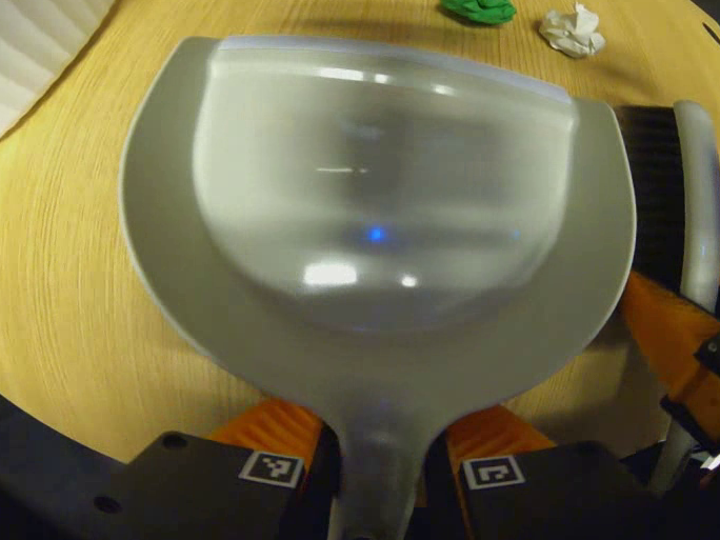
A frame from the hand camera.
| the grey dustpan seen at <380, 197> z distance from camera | 13.5 centimeters |
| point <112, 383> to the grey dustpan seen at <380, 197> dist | 19.3 centimeters |
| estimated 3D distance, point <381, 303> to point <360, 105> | 9.5 centimeters |
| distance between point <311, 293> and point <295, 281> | 0.8 centimeters |
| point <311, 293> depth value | 13.6 centimeters |
